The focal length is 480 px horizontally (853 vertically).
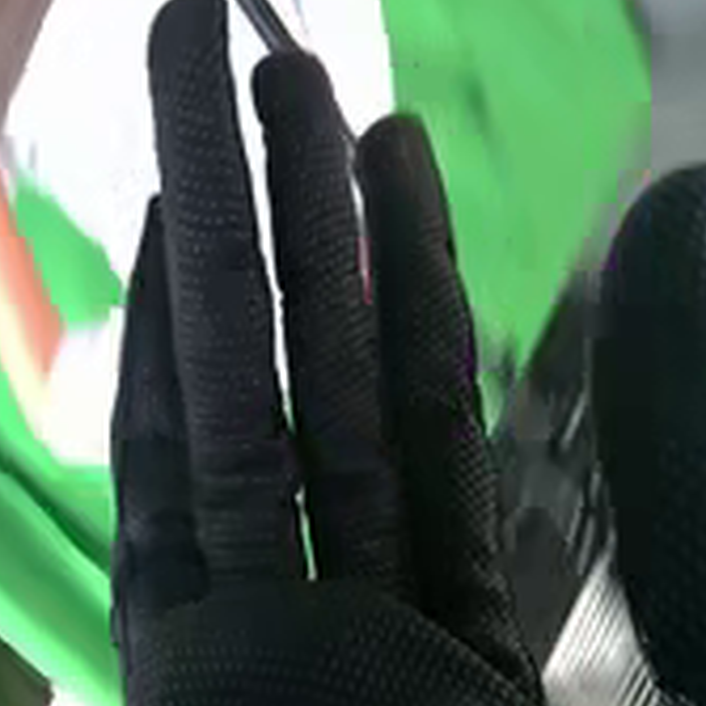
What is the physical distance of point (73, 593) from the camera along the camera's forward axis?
1363 mm

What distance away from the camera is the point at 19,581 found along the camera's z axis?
1316 mm

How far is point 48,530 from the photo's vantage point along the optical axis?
1.340 metres

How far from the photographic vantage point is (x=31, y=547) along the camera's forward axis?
1326 mm

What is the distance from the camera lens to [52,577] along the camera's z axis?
1.345m

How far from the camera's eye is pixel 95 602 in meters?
1.383

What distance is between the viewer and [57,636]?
134.8 cm

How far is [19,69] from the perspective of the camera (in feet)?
1.168

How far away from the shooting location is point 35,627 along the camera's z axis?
1331 mm
